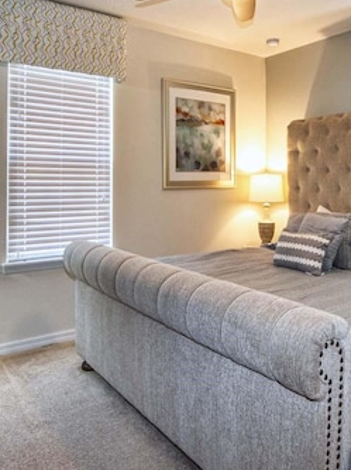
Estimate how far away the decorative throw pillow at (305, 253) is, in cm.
268.0
